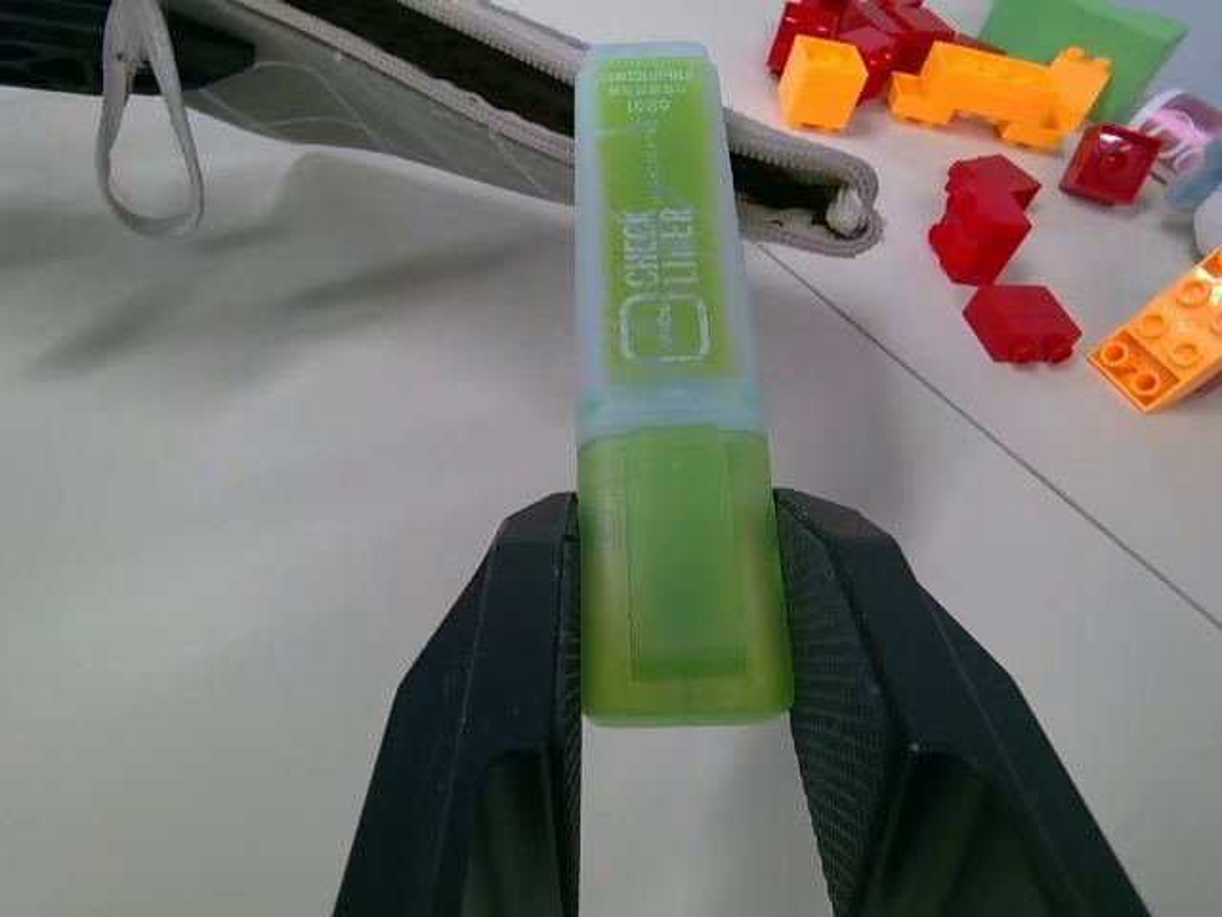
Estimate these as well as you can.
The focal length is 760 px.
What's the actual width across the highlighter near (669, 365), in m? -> ~0.023 m
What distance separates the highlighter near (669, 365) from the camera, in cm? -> ~9.7 cm
